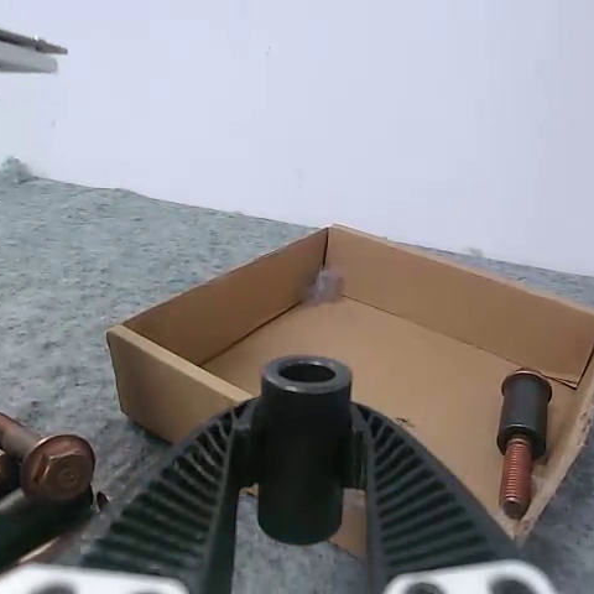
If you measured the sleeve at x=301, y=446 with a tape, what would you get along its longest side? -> Around 39 mm, longest side.
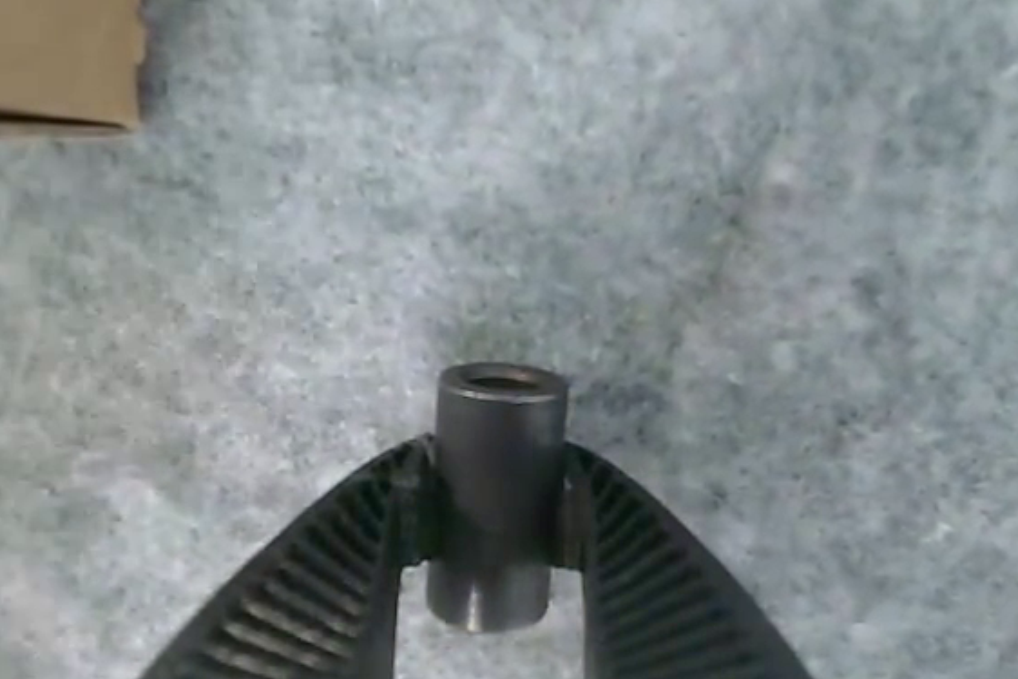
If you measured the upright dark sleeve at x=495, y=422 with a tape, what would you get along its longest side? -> Around 39 mm, longest side.
